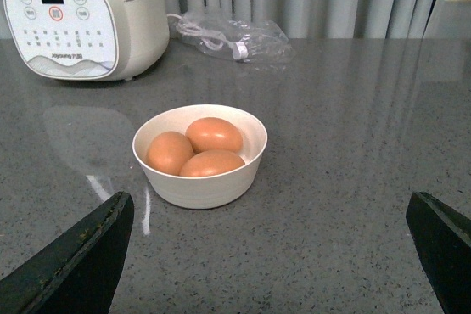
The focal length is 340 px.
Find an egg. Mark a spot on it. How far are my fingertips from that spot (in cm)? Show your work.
Where the fingertips would meet: at (263, 201), depth ~ 10.0 cm
Egg: at (210, 163), depth ~ 27.2 cm
Forward = object depth - fingertip depth = 27.2 - 10.0 = 17.2 cm
Right of the fingertips ~ -2.9 cm
Down from the fingertips ~ 0.8 cm
Straight-line distance = sqrt(forward**2 + right**2 + down**2) = sqrt(17.2**2 + (-2.9)**2 + 0.8**2) = 17.5 cm
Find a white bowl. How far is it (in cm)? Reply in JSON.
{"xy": [204, 193], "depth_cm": 26.3}
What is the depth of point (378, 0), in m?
0.688
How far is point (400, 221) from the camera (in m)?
0.271
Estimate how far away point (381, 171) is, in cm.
32.8
